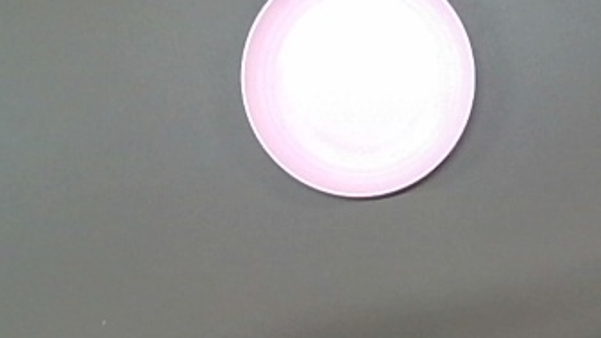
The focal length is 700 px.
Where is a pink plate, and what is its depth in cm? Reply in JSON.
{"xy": [356, 74], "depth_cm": 59.7}
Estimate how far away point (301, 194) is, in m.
0.621
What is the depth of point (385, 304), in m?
0.632
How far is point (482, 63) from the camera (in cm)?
60.1
